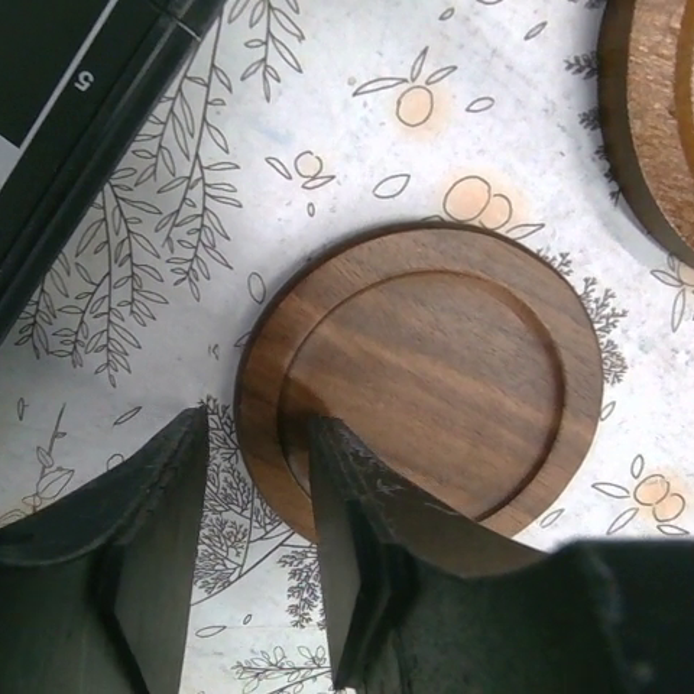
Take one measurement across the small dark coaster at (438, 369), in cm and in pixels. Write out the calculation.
True size ~ 8.9 cm
Edge pixels: (237, 382), (602, 382)
Apparent size = 602 - 237 = 365 px
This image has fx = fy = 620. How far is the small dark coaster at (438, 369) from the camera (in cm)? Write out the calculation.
Distance = focal length * true size / apparent size = 620 * 8.9 / 365 = 15.1 cm
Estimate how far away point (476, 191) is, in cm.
14.3
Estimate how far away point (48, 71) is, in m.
0.115
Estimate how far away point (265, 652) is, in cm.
18.0
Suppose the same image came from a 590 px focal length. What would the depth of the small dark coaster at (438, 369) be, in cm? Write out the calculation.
Distance = focal length * true size / apparent size = 590 * 8.9 / 365 = 14.4 cm
